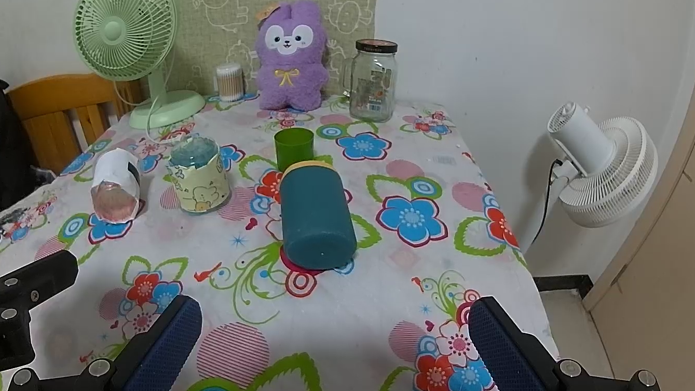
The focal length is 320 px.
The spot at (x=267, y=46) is 0.12 m above the table.
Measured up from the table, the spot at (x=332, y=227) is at 0.05 m.
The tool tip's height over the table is 0.12 m.
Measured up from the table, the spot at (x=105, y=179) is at 0.06 m.
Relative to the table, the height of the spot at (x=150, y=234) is 0.00 m.
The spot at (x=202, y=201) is 0.02 m above the table.
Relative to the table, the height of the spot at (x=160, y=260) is 0.00 m.
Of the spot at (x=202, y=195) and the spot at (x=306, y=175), the spot at (x=202, y=195) is lower.
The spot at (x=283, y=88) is 0.05 m above the table.
